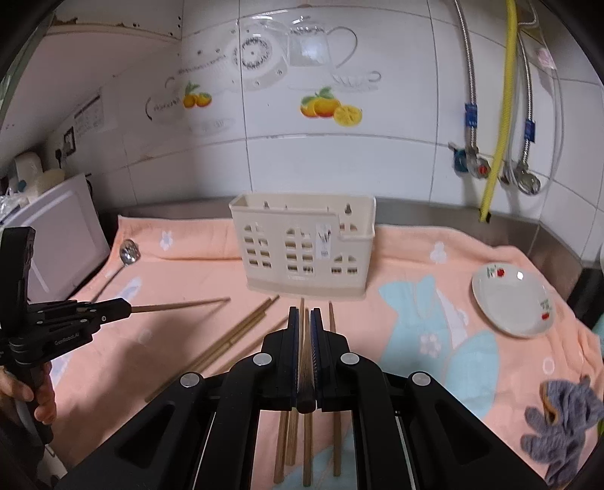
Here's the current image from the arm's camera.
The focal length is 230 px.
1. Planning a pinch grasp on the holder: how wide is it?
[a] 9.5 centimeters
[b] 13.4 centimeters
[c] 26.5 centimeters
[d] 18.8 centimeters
[d]
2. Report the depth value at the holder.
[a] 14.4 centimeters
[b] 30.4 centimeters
[b]
